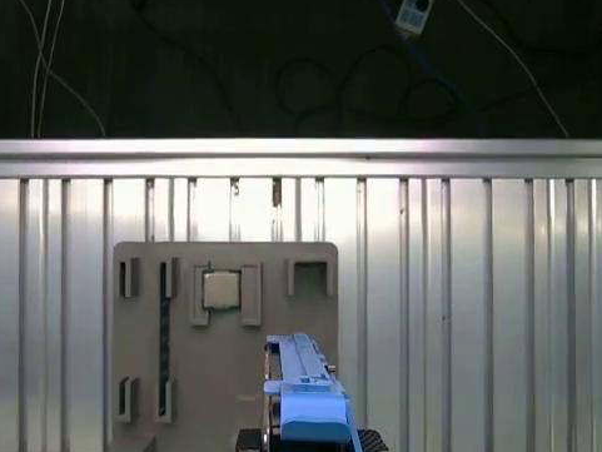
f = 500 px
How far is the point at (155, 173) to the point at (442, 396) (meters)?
0.34

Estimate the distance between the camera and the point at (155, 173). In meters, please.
0.47

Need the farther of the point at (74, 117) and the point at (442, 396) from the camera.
point at (74, 117)

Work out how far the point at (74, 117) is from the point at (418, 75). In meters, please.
0.92

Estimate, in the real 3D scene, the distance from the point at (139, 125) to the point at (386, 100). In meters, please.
0.65

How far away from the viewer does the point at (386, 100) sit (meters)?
1.34

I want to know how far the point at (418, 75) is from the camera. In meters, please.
1.36

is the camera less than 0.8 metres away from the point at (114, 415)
Yes

